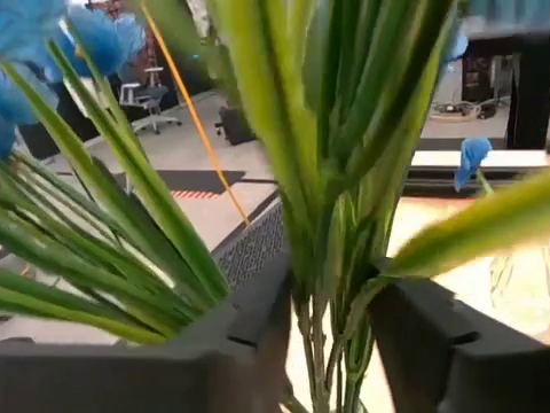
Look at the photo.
The depth of the green stems at pixel (329, 264) is 4 inches.
Comparing the surface at (303, 211) and the surface at (191, 173), the smaller distance from the camera belongs to the surface at (303, 211).
The range from the camera to the surface at (319, 157) is 3 inches.
The range from the camera to the surface at (195, 176) is 137 inches.
The surface at (528, 173) lies at roughly 20 inches from the camera.
The estimated depth of the surface at (379, 298) from the camera is 4 inches.
